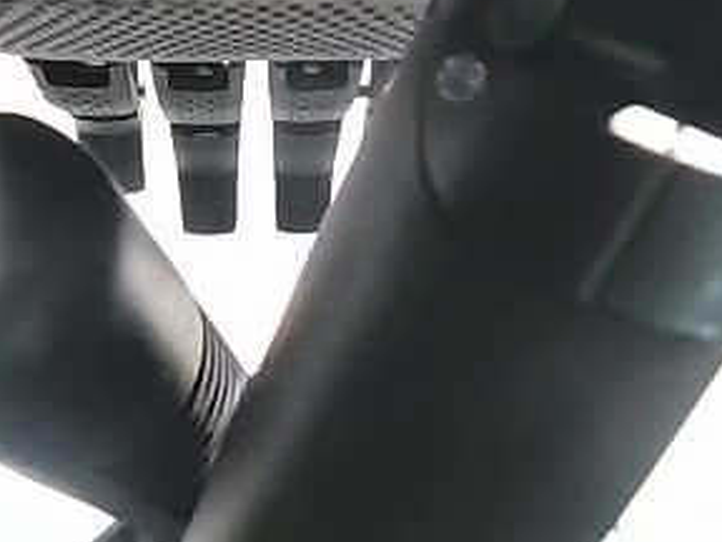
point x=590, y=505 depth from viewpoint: 0.067 meters
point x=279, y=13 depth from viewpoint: 0.076 meters
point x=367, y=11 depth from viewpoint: 0.076 meters
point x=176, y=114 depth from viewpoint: 0.142 meters
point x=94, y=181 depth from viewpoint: 0.088 meters
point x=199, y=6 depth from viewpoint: 0.074 meters
